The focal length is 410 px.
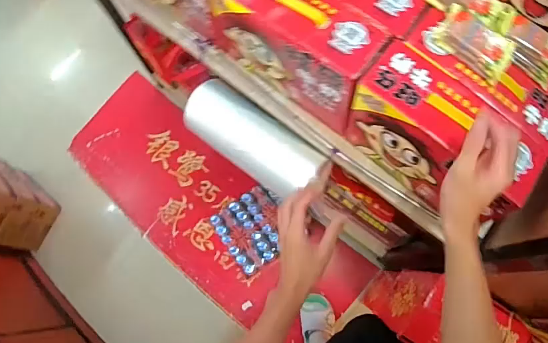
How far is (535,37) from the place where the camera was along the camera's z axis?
0.464m

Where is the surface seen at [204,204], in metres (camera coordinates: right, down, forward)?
(-0.265, 0.127, 1.561)

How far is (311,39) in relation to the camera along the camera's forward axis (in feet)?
1.752

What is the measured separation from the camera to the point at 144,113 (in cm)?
165.7

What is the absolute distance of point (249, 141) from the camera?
0.780 metres

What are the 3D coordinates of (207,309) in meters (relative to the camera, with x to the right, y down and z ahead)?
(-0.210, 0.442, 1.245)

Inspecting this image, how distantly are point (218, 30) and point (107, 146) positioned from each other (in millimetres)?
1168

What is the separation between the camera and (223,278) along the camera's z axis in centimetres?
148.8

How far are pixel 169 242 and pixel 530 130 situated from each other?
4.472ft

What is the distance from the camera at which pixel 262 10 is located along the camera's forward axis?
55.8cm

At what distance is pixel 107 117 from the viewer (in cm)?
171.2

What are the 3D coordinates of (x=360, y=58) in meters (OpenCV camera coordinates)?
(0.116, -0.149, 0.523)

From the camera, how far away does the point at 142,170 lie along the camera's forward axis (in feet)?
5.308

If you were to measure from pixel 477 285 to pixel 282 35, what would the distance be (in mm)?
410

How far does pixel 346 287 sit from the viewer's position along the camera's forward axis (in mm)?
1422

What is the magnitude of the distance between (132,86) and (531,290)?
63.63 inches
